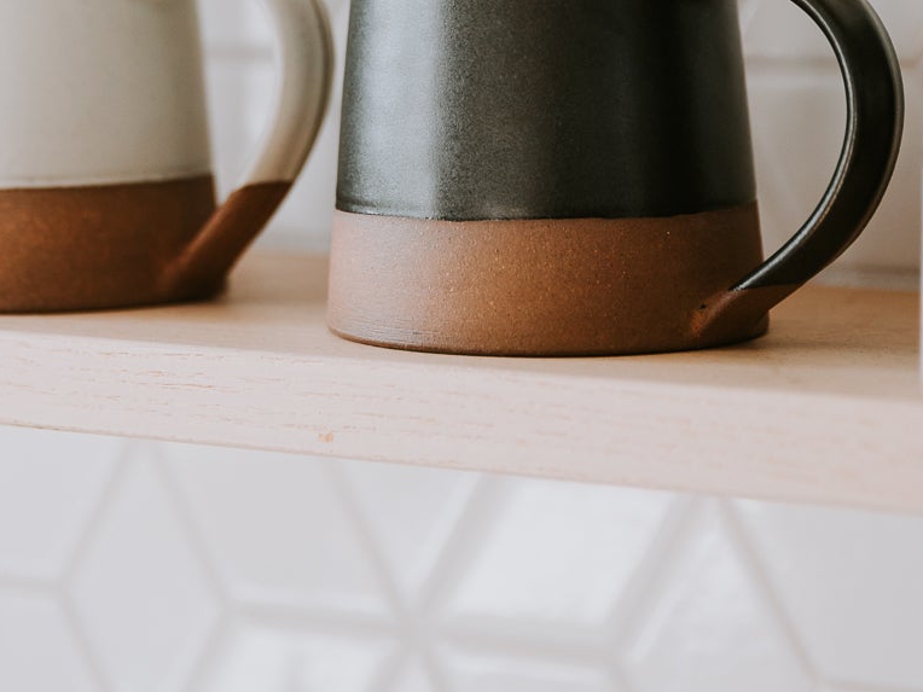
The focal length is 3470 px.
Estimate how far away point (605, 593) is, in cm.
90.7
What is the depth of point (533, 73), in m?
0.74
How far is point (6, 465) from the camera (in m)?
0.99
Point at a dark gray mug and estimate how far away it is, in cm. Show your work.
Location: (576, 127)
Edges: (343, 146), (898, 97)
Size in pixels = √((898 - 343)² + (146 - 97)²) = 557 px
Real size ≈ 11.8 cm
Distance = focal length · real size / size in pixels = 3470 · 11.8 / 557 = 73.5 cm
